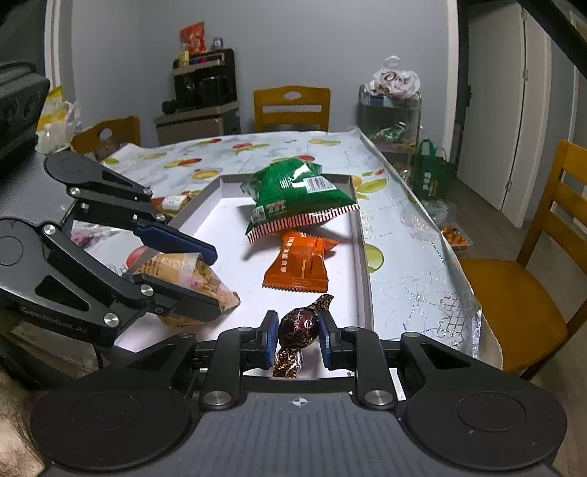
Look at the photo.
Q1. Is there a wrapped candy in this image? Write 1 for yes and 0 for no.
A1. 1

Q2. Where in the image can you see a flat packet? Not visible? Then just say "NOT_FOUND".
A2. 299,262

